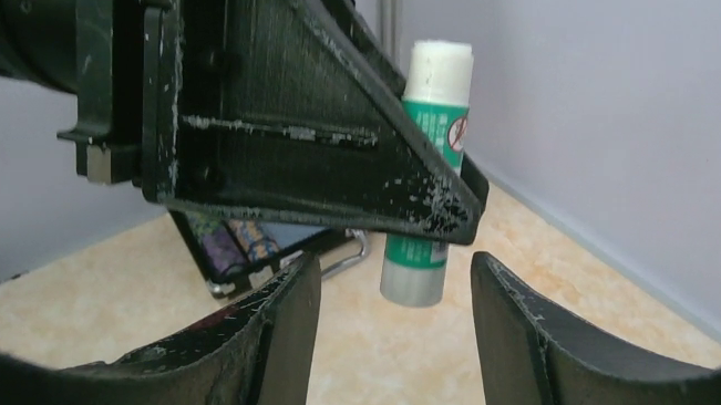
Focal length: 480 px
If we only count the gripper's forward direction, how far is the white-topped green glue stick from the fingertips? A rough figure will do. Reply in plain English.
The axial distance from the jaws to the white-topped green glue stick is 2 cm.
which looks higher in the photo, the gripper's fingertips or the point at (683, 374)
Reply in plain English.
In the photo, the gripper's fingertips appear higher than the point at (683, 374).
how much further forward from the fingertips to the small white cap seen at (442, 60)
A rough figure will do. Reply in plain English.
In the pointing direction, the distance still to close between the jaws and the small white cap seen at (442, 60) is 3 cm.
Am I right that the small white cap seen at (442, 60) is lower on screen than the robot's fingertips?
No.
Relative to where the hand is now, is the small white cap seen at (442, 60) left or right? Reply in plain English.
To center on the small white cap seen at (442, 60), the arm must translate right.
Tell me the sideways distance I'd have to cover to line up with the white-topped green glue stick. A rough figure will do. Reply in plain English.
The lateral shift required before the jaws line up with the white-topped green glue stick is 1 cm to the right.
